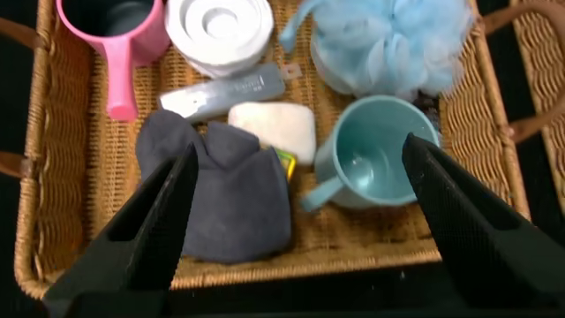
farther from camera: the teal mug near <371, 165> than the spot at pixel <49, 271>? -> Yes
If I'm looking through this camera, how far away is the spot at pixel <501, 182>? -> About 254 millimetres
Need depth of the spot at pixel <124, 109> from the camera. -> About 222 millimetres
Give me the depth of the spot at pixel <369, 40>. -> About 224 millimetres
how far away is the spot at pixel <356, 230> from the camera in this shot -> About 285 millimetres
